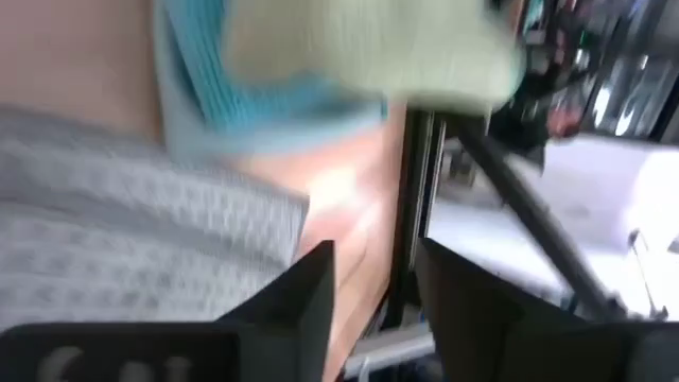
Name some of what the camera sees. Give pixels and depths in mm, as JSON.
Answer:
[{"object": "grey cloth", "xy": [138, 244], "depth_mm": 96}]

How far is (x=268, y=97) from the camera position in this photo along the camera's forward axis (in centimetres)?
9.6

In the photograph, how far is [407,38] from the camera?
0.09 metres

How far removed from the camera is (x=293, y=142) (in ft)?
0.40

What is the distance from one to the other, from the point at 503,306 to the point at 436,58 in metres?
0.07

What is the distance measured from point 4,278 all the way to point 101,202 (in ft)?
0.07

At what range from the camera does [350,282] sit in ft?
0.87

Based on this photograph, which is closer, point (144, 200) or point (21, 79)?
point (21, 79)

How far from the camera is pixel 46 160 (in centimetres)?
7.2

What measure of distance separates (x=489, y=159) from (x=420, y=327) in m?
0.18

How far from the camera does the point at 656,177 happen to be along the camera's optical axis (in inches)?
113.17

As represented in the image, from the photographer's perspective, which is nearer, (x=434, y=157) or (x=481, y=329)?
(x=481, y=329)

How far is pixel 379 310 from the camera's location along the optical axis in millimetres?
369

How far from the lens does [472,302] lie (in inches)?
2.62

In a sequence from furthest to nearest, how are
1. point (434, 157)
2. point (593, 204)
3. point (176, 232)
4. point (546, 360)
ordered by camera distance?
1. point (593, 204)
2. point (434, 157)
3. point (176, 232)
4. point (546, 360)

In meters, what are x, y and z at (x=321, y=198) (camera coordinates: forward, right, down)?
(0.191, -0.011, 0.002)

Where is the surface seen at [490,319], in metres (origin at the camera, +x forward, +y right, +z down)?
(0.061, 0.026, 0.022)

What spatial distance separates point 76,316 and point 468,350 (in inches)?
3.68
